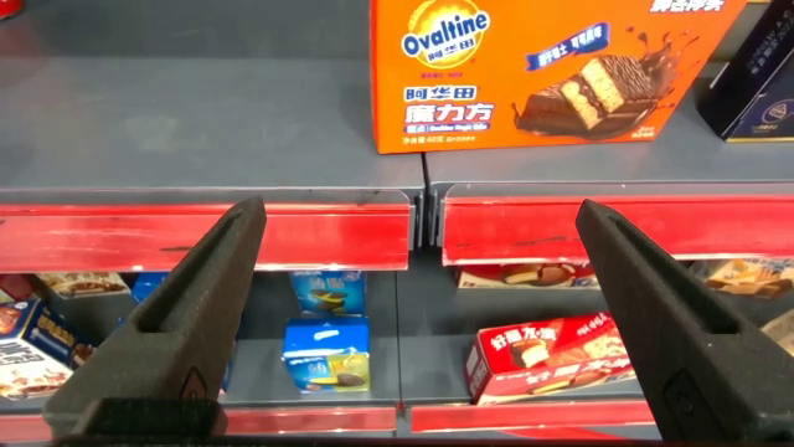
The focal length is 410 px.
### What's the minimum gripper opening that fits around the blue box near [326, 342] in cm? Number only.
9.3

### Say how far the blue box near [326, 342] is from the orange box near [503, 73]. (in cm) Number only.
35.0

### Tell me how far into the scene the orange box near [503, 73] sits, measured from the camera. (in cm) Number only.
20.8

